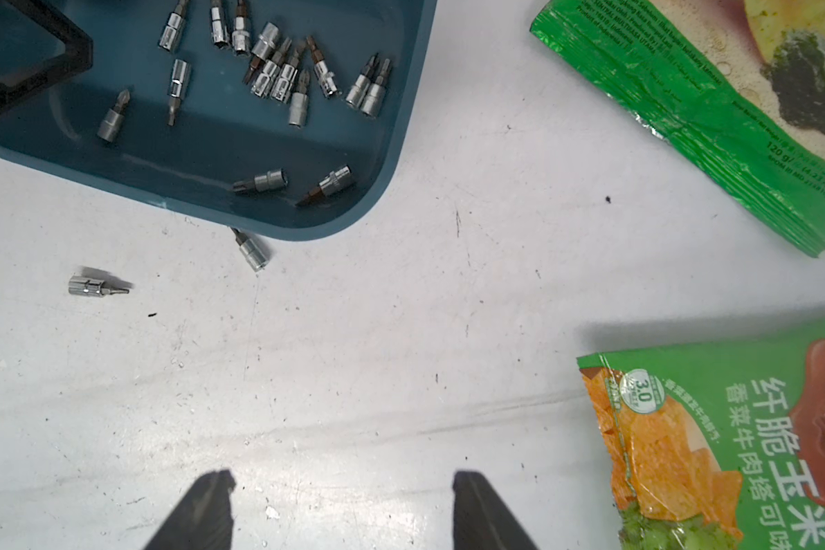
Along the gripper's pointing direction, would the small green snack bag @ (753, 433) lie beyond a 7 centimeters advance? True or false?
True

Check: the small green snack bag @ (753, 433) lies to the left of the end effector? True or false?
False

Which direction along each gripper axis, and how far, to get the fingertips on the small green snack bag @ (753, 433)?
Right 20.3 centimeters; down 9.9 centimeters; forward 10.5 centimeters

